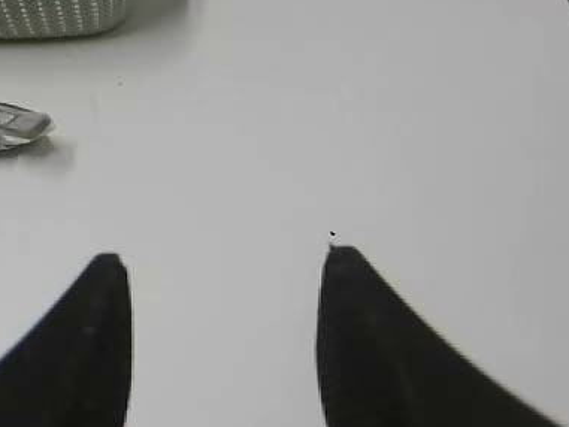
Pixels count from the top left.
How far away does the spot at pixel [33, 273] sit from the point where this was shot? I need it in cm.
approximately 36.2 cm
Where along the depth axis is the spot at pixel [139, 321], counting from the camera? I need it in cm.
approximately 35.3 cm
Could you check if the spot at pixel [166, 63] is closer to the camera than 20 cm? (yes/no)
no
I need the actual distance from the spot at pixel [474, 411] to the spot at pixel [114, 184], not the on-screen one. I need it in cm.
approximately 33.7 cm
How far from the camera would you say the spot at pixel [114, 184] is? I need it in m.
approximately 0.395 m
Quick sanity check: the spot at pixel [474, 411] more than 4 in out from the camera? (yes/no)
no
